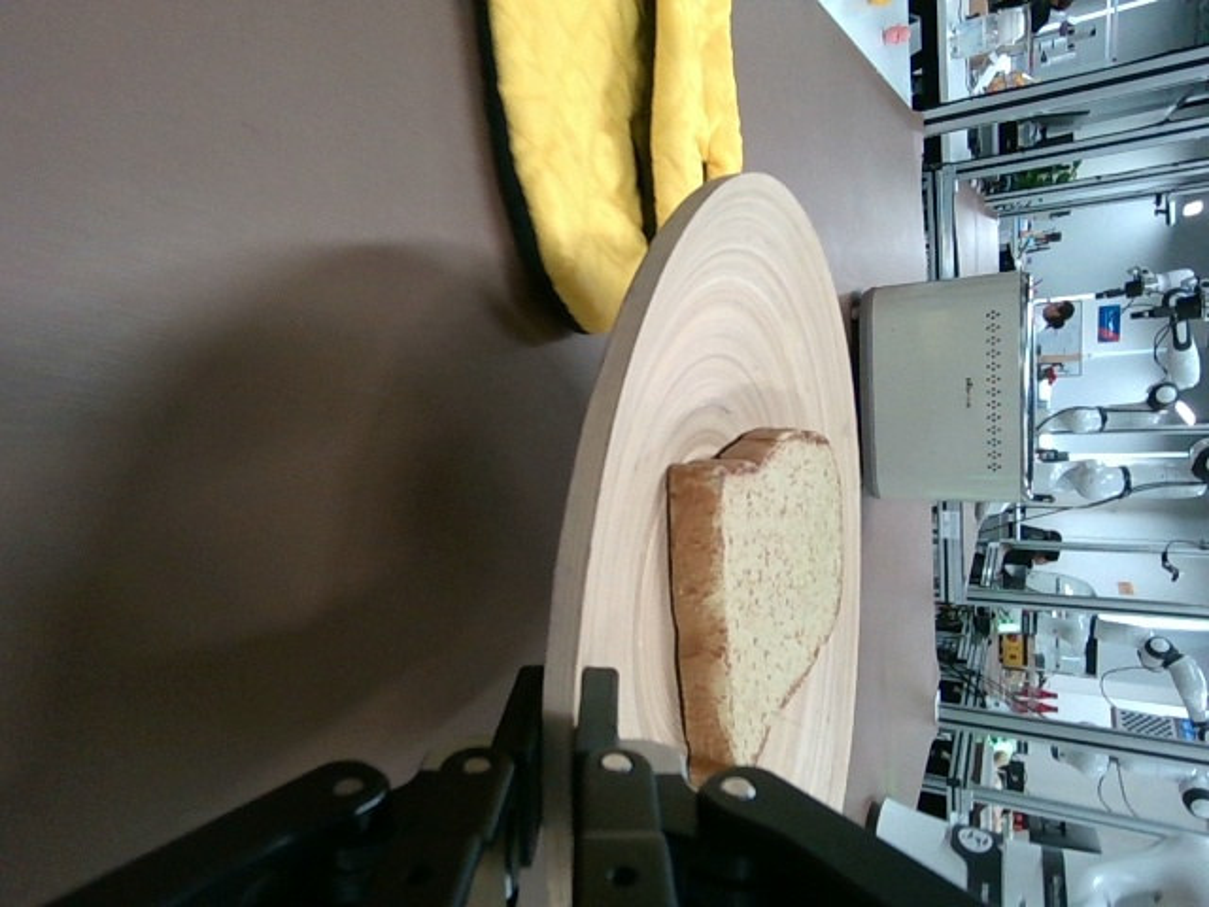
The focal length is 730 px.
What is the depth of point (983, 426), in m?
0.768
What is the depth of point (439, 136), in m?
0.260
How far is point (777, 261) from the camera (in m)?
0.267
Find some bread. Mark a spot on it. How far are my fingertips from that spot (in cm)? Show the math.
Where the fingertips would meet: pixel (564, 738), depth ≈ 16.4 cm
Bread: pixel (752, 514), depth ≈ 25.5 cm
Forward = object depth − fingertip depth = 25.5 − 16.4 = 9.1 cm
Right of the fingertips ≈ 6.0 cm
Down from the fingertips ≈ -4.4 cm
Distance = √(forward² + right² + down²) = √(9.1² + 6.0² + (-4.4)²) = 11.8 cm
